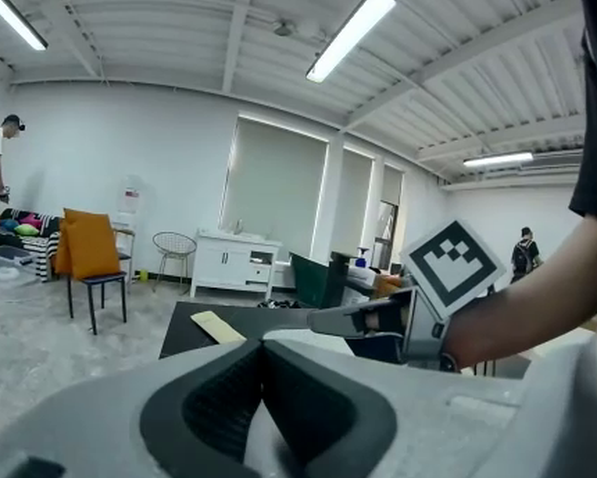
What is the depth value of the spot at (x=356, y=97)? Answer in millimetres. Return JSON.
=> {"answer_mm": 2661}
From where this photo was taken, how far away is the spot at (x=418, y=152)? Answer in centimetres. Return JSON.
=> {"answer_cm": 381}
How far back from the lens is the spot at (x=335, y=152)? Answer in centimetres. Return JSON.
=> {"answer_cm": 350}
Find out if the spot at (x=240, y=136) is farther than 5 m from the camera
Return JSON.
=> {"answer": false}
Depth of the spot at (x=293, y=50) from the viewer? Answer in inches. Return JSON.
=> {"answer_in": 74}
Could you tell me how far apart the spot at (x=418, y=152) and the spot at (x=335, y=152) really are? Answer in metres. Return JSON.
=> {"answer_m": 1.79}
